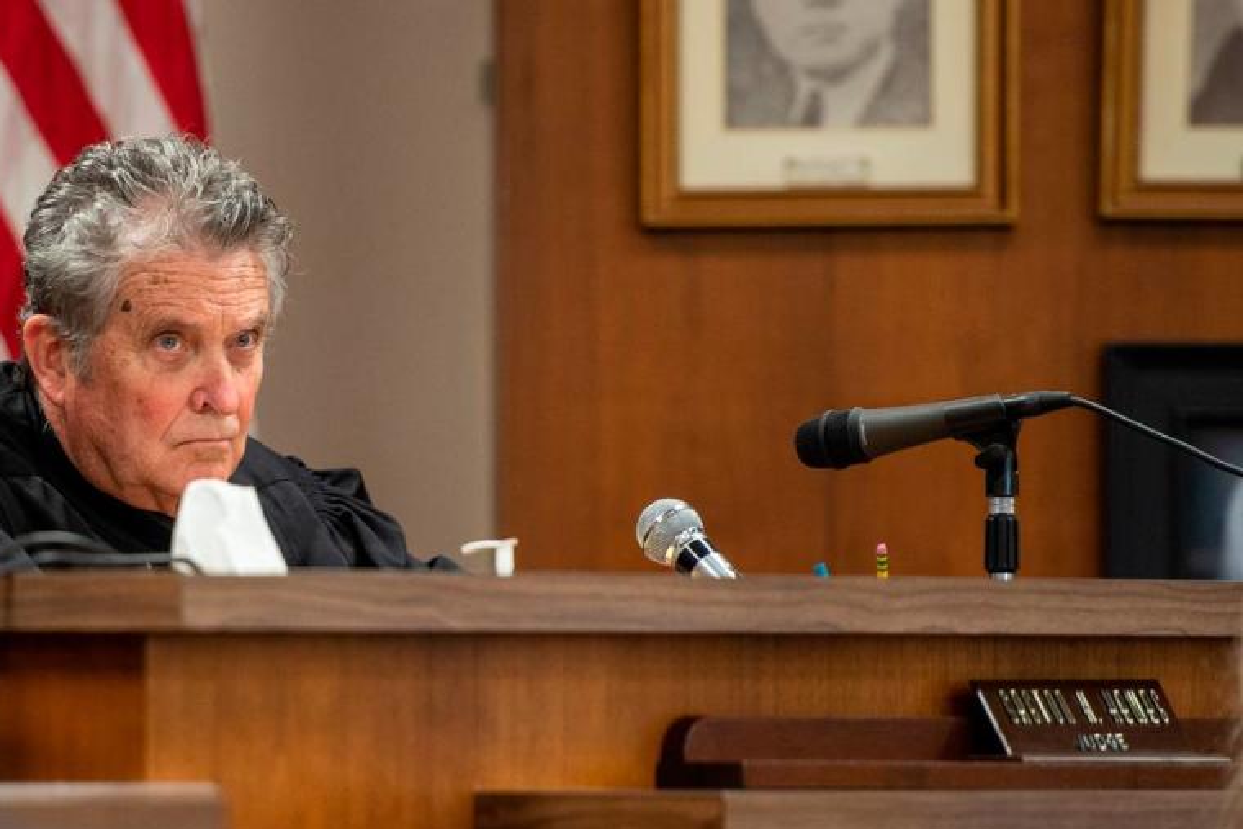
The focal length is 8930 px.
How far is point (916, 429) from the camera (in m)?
6.238
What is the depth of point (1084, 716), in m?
6.019
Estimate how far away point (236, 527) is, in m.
5.962
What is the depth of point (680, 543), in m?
6.235
